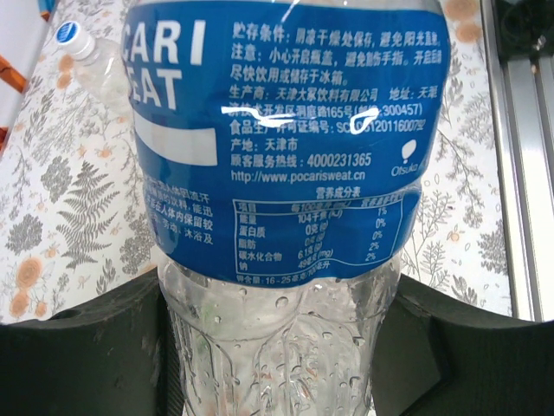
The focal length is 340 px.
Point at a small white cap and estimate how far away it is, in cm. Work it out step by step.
Position in the image: (78, 42)
Edge pixels: (66, 49), (84, 30)
Apparent span = sqrt((84 - 66)^2 + (49 - 30)^2) = 26 px
Physical span ≈ 2.7 cm
Distance = focal length * physical span / apparent span = 340 * 2.7 / 26 = 35.3 cm
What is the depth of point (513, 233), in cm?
32.7
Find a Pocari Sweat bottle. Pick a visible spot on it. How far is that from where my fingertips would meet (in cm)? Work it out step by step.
Where the fingertips would meet: at (276, 251), depth ≈ 14.9 cm
Pocari Sweat bottle: at (286, 114), depth ≈ 5.4 cm
Ahead = object depth - fingertip depth = 5.4 - 14.9 = -9.5 cm
Right of the fingertips ≈ 0.1 cm
Down from the fingertips ≈ -3.4 cm
Straight-line distance = sqrt(ahead^2 + right^2 + down^2) = sqrt((-9.5)^2 + 0.1^2 + (-3.4)^2) = 10.1 cm
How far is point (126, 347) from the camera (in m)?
0.075
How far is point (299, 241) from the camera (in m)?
0.063
